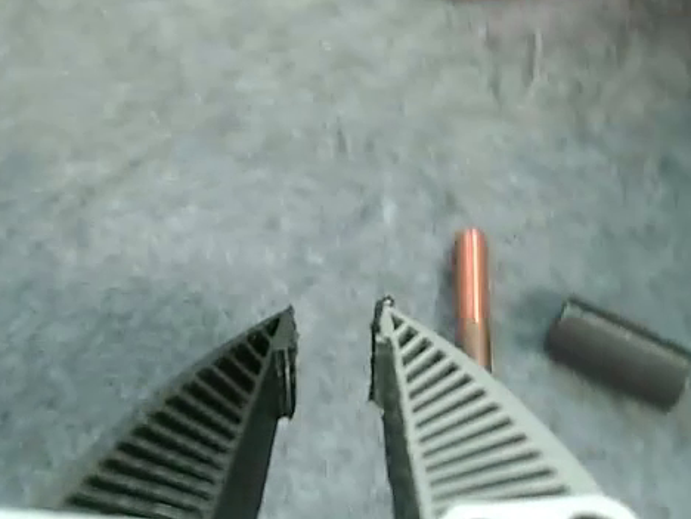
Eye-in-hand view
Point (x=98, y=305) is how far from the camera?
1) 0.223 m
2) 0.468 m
1
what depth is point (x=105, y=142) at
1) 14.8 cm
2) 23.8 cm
2
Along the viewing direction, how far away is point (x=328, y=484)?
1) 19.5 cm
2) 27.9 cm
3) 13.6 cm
1
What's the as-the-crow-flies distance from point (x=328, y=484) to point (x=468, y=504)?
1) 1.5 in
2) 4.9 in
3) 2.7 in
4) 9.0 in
2
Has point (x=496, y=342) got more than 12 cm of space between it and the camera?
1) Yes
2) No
1
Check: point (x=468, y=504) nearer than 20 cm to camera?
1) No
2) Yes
2
